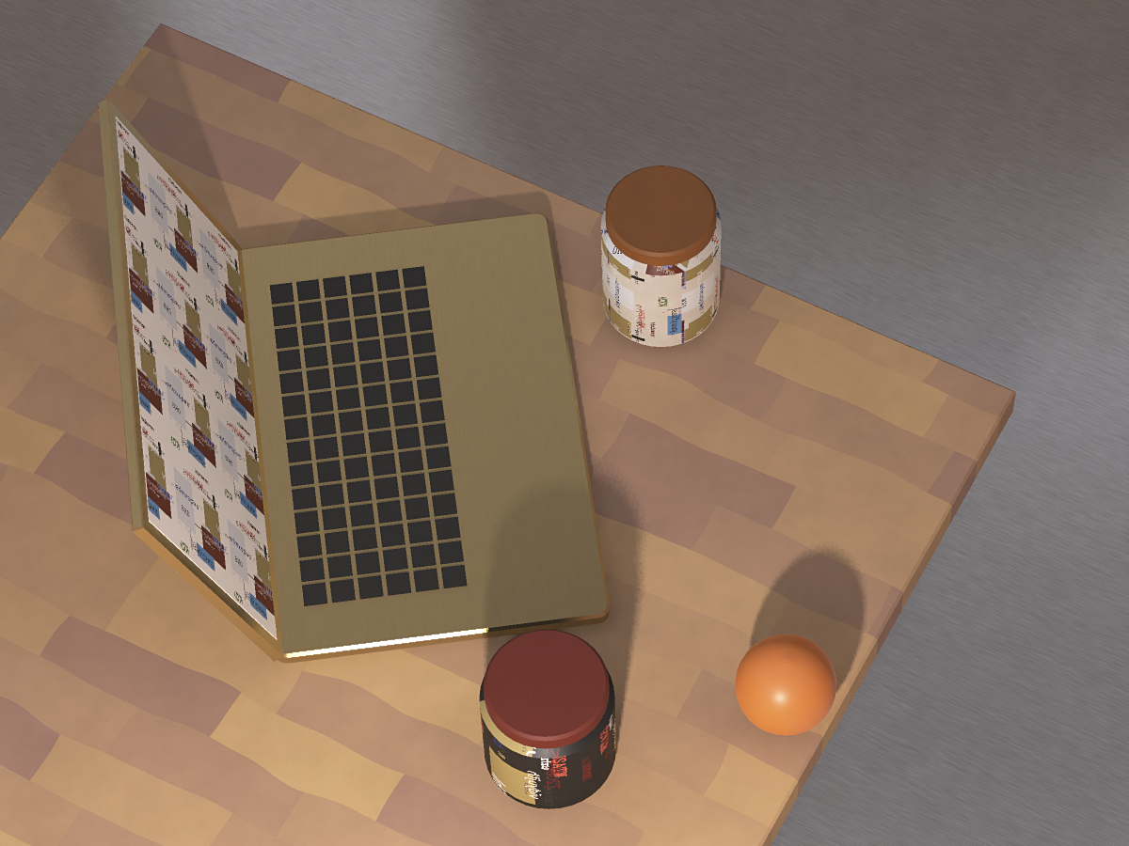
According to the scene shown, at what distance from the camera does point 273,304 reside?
100.53 inches

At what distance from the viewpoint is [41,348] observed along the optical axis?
8.377 ft

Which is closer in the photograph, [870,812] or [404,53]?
[870,812]

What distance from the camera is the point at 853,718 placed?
3.153 metres

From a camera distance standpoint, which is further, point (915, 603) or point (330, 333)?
point (915, 603)

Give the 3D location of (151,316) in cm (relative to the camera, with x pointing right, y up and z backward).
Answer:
(-27.2, 7.0, -236.4)

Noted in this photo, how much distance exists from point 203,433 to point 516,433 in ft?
0.760

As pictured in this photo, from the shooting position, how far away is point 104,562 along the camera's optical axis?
246.1 centimetres

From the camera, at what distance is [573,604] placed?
242.1cm

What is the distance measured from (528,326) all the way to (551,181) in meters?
0.938

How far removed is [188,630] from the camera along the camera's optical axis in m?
2.431

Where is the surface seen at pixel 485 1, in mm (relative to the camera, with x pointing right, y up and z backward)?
(-78, 421, -3578)

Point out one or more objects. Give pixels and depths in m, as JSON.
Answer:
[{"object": "jar", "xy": [548, 719], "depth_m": 2.277}]

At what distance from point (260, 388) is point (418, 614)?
0.215 metres

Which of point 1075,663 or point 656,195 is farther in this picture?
point 1075,663

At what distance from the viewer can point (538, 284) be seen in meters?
2.557

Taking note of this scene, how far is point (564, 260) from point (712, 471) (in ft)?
0.674

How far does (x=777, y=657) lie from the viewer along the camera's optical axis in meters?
2.335
